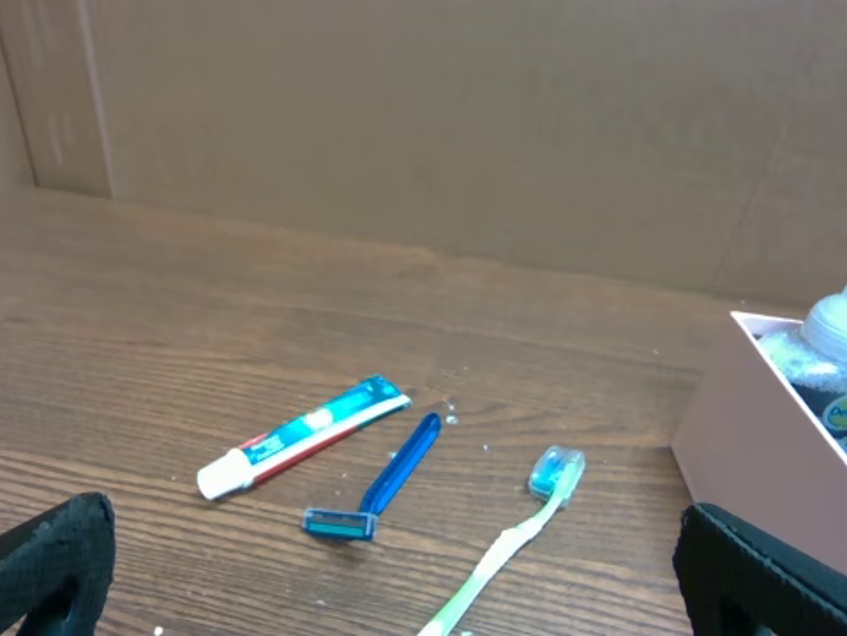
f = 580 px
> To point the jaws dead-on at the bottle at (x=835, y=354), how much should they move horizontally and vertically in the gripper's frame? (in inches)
Right 8.6 in and down 2.7 in
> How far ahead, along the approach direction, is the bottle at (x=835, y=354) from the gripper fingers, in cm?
17.8 cm
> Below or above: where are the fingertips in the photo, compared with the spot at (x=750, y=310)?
Below
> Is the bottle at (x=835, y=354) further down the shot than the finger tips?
No
